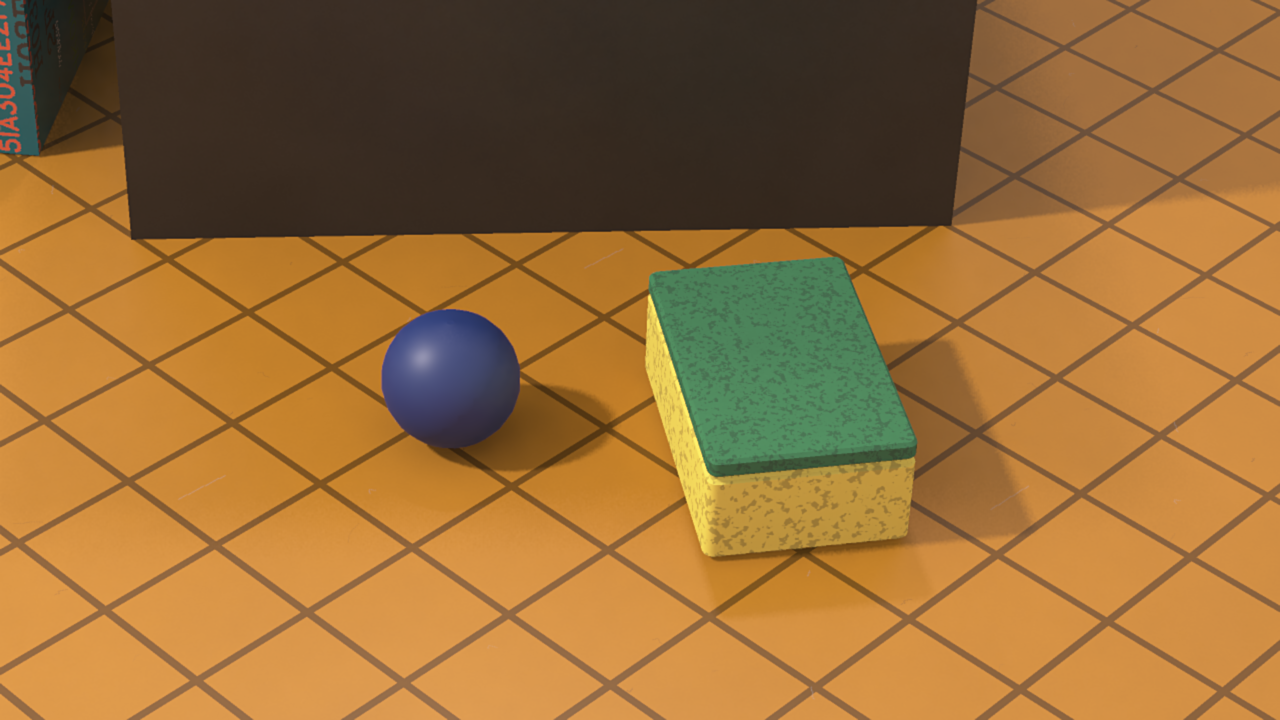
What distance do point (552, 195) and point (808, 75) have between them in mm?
89

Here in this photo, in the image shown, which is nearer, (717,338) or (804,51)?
(717,338)

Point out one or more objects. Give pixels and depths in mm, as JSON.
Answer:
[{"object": "sponge", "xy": [778, 407], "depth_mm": 842}]

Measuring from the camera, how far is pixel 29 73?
973mm

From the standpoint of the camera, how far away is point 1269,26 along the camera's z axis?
1.083 metres

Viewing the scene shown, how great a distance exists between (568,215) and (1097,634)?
0.234m

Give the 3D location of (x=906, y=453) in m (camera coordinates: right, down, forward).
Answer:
(0.073, 0.025, 0.833)

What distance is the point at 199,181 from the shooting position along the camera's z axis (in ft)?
3.103

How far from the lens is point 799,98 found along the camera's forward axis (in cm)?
94.4

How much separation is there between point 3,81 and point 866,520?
32.5cm

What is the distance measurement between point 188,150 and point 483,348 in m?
0.138

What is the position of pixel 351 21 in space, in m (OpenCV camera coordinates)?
(-0.086, -0.101, 0.915)

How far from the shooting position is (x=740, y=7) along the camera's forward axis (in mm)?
922

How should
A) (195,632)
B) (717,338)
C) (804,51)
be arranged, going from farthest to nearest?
(804,51)
(717,338)
(195,632)

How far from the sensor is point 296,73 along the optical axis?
0.925m

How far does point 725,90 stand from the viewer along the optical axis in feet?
3.084

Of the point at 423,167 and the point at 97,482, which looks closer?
the point at 97,482

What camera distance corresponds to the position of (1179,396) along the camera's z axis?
2.986ft
